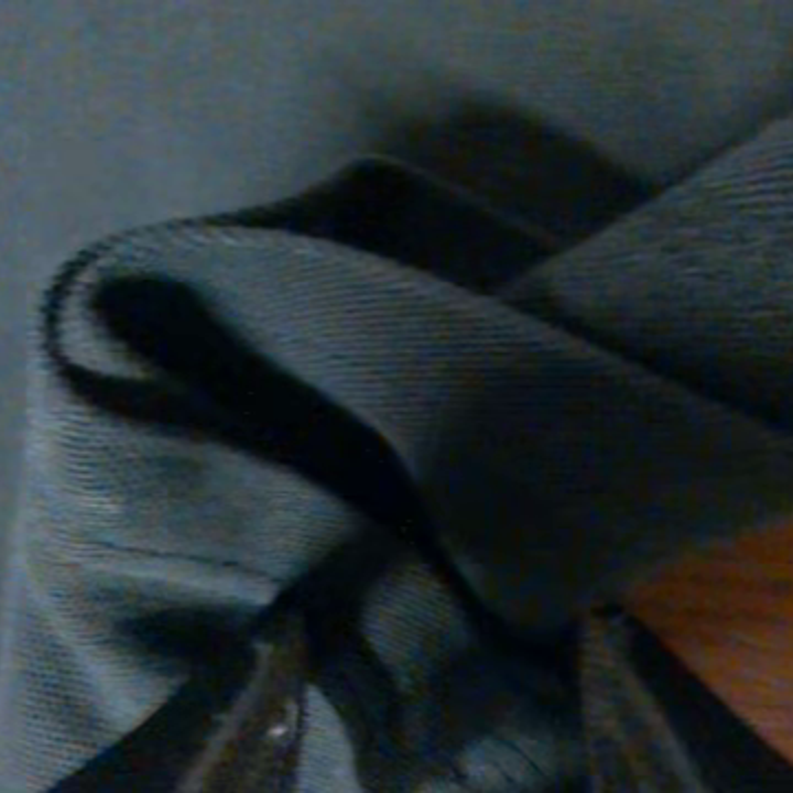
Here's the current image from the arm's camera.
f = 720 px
I want to point straight at the fabric near (393, 419). In my camera view, up or down? Reply in plain English.
=> For the jaws to point directly at the fabric near (393, 419), the camera frame direction is up.
How far laterally do the gripper fingers have to travel to be aligned with the fabric near (393, 419) in cm? Reply in plain English.
=> Laterally, the fabric near (393, 419) lies away from the gripper tips by 0.5 cm to the left.
